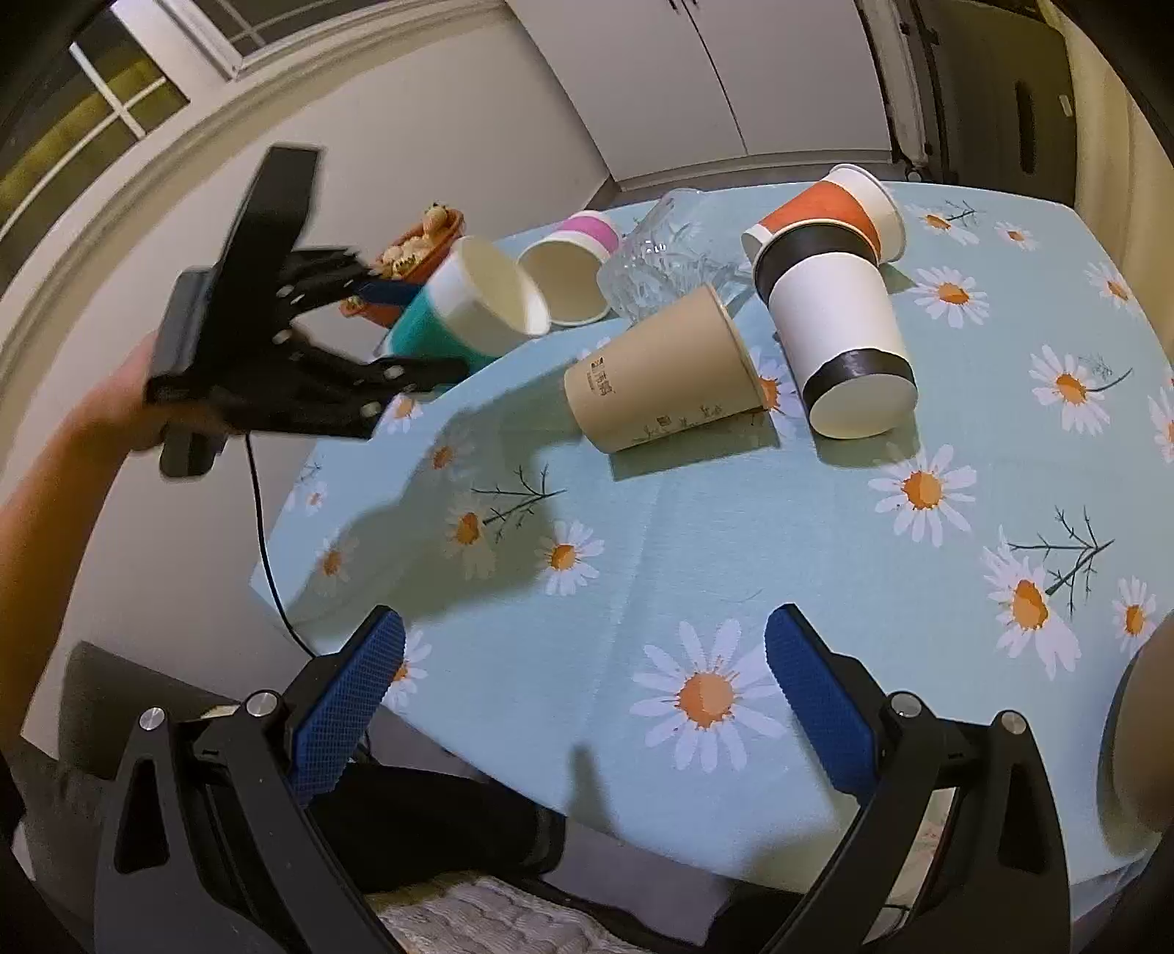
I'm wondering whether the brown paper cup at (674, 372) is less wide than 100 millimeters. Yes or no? Yes
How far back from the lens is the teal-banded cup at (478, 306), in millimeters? 208
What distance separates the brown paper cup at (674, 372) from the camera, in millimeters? 201
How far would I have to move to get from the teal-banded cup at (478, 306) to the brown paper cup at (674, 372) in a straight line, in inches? 4.0
